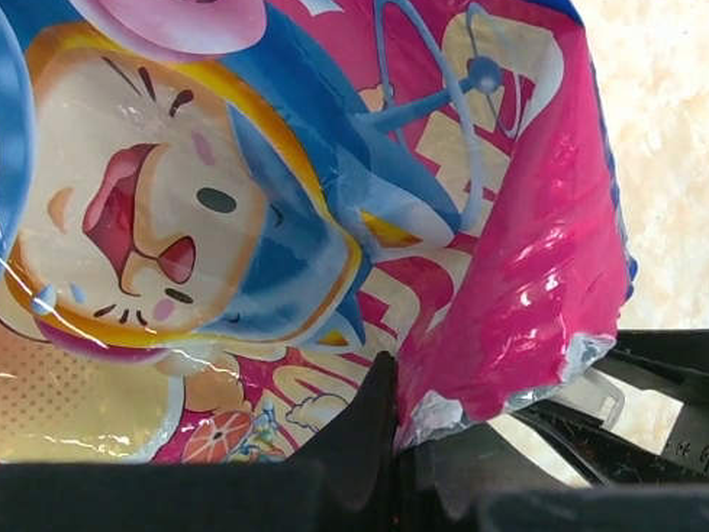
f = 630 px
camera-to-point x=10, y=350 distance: 169 mm
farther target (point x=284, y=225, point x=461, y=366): point x=284, y=225
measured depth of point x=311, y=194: 156 mm
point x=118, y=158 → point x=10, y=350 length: 57 mm
